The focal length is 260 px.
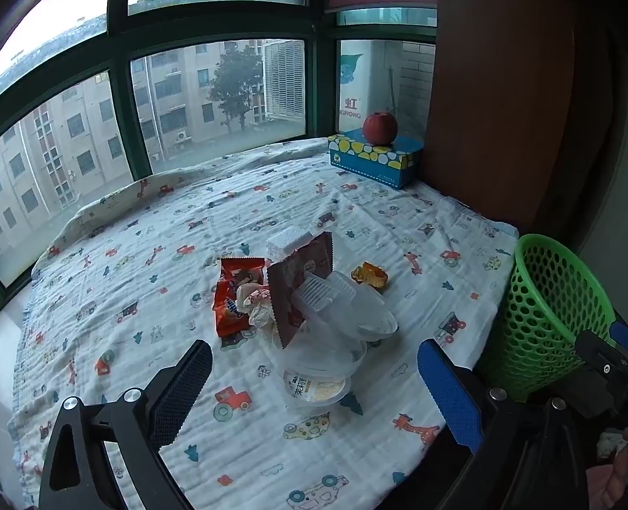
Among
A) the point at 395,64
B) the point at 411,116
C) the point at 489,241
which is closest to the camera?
the point at 489,241

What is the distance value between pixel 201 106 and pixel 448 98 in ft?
2.047

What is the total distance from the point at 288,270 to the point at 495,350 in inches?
15.36

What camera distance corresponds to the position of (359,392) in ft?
0.741

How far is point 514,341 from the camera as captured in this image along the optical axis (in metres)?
0.292

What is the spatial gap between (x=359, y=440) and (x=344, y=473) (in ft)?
0.119

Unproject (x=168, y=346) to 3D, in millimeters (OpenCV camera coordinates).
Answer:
(-182, 113, 267)

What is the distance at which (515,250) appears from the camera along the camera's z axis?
0.311 m

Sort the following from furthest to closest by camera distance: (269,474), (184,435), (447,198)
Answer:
(447,198) > (184,435) > (269,474)

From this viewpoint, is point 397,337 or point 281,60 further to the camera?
point 281,60

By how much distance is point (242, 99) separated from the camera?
64.7 centimetres

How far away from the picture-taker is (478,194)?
0.465 metres

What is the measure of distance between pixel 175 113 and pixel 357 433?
0.770 m

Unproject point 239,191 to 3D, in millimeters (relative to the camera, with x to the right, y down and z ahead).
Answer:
(-172, -148, 563)

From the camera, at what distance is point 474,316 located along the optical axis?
28.0cm

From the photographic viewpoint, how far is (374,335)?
240mm

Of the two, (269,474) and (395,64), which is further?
(395,64)

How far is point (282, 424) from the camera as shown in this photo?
0.204 m

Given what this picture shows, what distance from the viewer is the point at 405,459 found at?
0.537 ft

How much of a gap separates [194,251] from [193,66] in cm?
52.7

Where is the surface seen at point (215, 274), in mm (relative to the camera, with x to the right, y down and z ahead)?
(-149, 28, 363)

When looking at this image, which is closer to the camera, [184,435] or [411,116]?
[184,435]

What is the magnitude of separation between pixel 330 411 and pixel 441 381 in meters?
0.168
